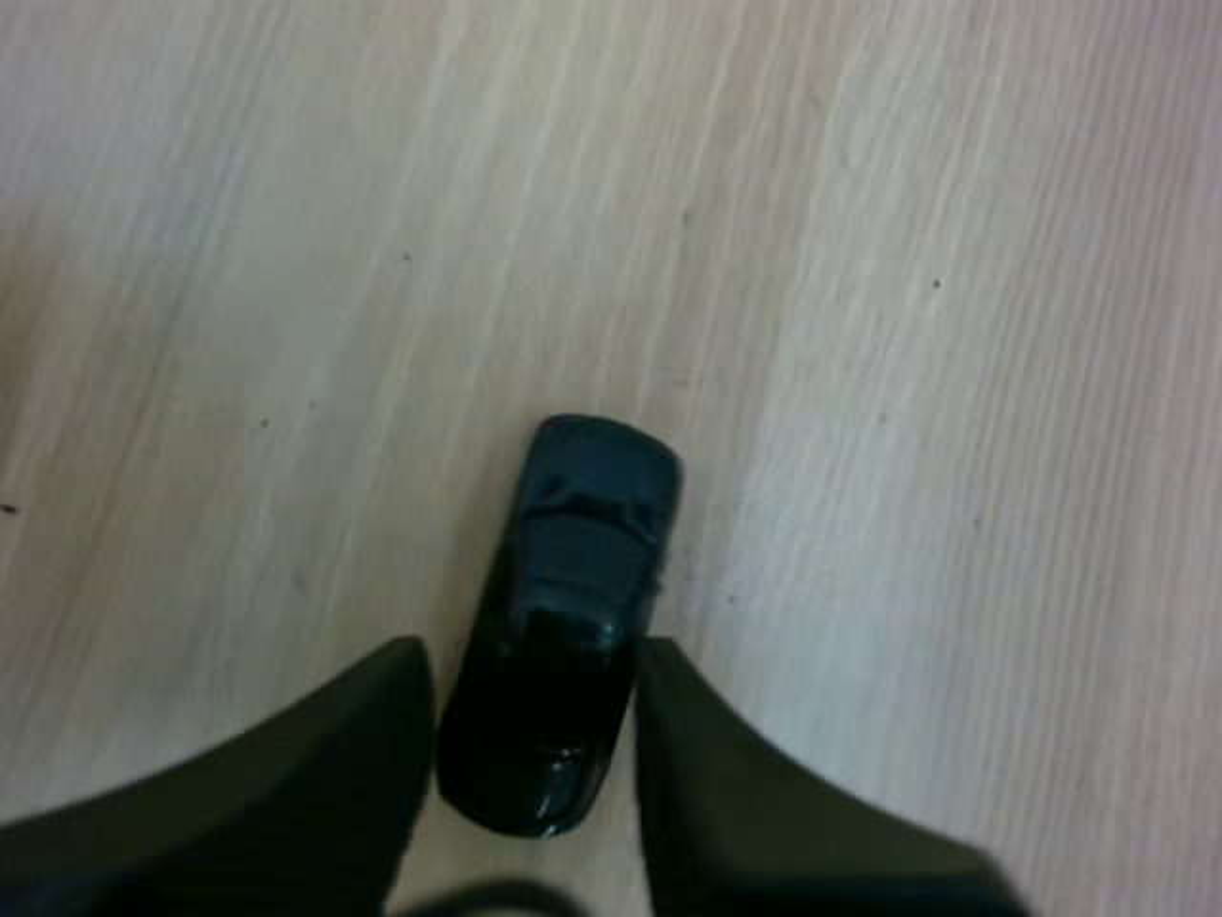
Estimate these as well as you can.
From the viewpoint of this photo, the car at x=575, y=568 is 5 inches away.
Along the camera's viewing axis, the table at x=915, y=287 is 6 inches out.
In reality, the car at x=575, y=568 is 1 inch wide.
